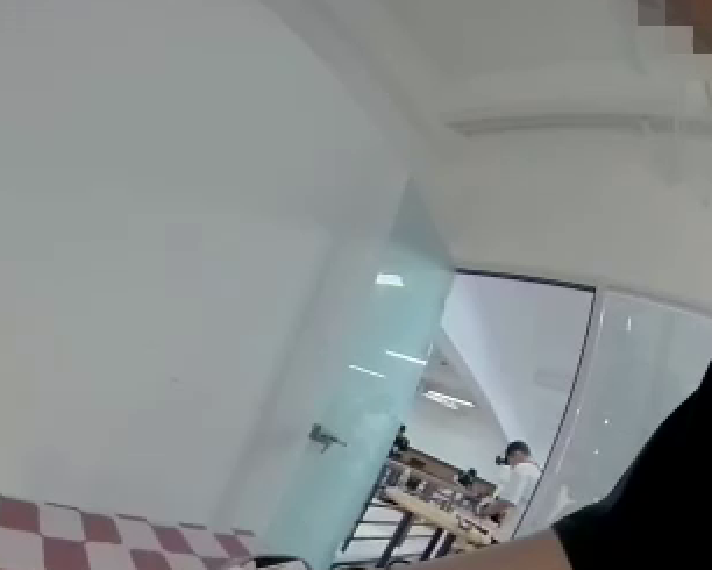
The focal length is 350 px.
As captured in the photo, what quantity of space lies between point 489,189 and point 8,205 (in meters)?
2.698

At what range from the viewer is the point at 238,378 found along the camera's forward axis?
4.146 feet

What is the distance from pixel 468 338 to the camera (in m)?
3.282

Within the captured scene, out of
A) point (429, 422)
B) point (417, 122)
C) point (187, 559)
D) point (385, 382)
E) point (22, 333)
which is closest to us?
point (187, 559)

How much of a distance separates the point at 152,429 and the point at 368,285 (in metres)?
1.232

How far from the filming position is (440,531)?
2538 mm

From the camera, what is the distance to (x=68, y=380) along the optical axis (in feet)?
2.504

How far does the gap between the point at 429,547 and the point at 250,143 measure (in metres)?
3.122

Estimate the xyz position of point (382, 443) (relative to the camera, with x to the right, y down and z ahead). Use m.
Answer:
(0.209, 0.923, 2.078)

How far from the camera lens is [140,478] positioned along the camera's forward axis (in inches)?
36.41

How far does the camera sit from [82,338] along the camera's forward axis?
2.660 ft

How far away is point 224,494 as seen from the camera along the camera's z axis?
3.981 feet

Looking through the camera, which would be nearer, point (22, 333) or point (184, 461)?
point (22, 333)

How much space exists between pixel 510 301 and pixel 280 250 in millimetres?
1958

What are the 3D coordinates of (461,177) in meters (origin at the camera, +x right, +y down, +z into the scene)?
(0.770, -0.771, 2.808)

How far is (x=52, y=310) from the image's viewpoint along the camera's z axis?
0.746m

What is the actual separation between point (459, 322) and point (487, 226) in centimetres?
87.2

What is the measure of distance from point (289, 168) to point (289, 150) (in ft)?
0.252

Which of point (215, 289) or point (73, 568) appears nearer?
point (73, 568)

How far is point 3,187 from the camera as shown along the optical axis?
660 mm

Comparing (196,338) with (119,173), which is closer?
(119,173)

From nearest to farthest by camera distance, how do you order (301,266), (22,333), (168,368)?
(22,333)
(168,368)
(301,266)

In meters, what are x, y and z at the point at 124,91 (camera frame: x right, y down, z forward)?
(-0.622, -0.652, 0.944)
